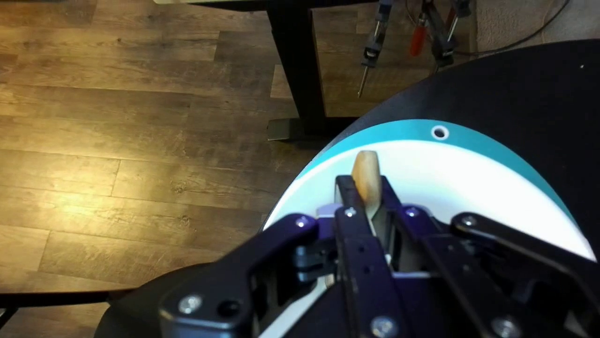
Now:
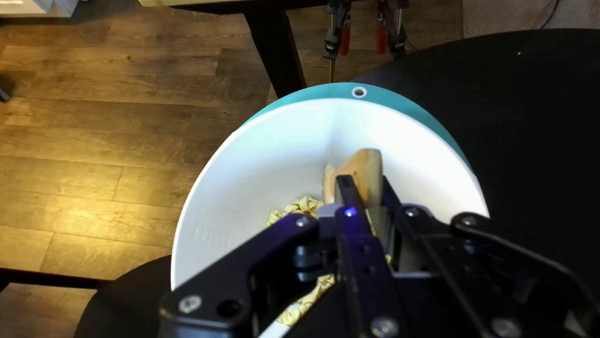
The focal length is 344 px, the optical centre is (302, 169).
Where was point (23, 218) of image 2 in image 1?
[16, 215]
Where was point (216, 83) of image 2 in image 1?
[215, 69]
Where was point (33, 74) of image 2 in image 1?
[15, 58]
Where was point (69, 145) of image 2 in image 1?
[60, 136]
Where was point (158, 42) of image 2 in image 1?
[150, 23]
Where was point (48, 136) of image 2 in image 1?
[36, 127]
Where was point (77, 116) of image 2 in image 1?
[66, 105]
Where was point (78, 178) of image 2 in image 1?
[73, 172]
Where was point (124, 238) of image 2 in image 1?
[126, 236]
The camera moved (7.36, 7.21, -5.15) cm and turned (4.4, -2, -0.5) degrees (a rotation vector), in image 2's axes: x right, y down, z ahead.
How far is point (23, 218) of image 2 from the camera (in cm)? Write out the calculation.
In image 1: (16, 215)
Lens distortion: small
Without the rotation = (16, 215) rotated by (-4.4, 2, 0.5) degrees = (32, 238)
Shift in y = 238 - 218 = 20 px
Pixels from centre = 238 - 169 = 69 px
Depth = (focal length × move down - pixels from centre × move ahead) / shift = (344 × 7.21 - 69 × (-5.15)) / 20 = (2480.24 - (-355.35)) / 20 = 2835.59 / 20 = 141.8 cm
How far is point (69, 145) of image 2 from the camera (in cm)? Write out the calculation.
In image 1: (60, 136)
Lens distortion: small
Without the rotation = (60, 136) rotated by (-4.4, 2, 0.5) degrees = (79, 161)
Shift in y = 161 - 145 = 16 px
Pixels from centre = 161 - 169 = -8 px
Depth = (focal length × move down - pixels from centre × move ahead) / shift = (344 × 7.21 - (-8) × (-5.15)) / 16 = (2480.24 - 41.2) / 16 = 2439.04 / 16 = 152.4 cm
